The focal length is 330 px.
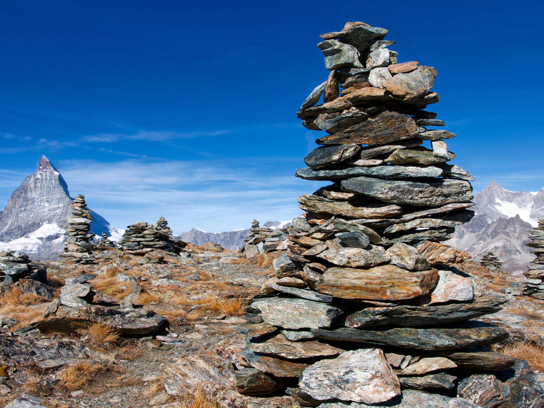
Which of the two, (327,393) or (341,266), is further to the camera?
(341,266)

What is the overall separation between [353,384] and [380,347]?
3.90 feet

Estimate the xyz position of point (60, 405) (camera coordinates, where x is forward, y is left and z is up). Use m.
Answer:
(6.90, 4.54, -4.34)

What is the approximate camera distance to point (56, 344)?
973 centimetres

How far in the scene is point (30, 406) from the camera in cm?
655

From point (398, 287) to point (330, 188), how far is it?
317 cm

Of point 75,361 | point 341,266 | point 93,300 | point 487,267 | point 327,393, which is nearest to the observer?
point 327,393

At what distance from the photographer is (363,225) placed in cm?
800

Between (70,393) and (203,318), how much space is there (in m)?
6.40

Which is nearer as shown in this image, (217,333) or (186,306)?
(217,333)

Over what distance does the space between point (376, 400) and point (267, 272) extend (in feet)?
62.3

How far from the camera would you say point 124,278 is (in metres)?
20.4

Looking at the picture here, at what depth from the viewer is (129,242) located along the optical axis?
108ft

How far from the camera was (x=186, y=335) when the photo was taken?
11.9 meters

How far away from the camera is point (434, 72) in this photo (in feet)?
26.5

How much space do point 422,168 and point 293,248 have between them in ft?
12.1

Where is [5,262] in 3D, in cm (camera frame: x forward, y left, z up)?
(1743, 1451, -318)

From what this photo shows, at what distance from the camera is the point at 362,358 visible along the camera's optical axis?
21.4ft

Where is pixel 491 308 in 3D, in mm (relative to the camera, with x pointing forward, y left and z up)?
(6783, -4412, -2101)

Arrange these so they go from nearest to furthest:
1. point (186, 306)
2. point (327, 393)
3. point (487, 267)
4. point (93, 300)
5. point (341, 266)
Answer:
point (327, 393)
point (341, 266)
point (93, 300)
point (186, 306)
point (487, 267)

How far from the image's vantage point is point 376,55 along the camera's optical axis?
8.45 meters

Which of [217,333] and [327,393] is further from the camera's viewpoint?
[217,333]

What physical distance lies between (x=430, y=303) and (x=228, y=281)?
16052 mm
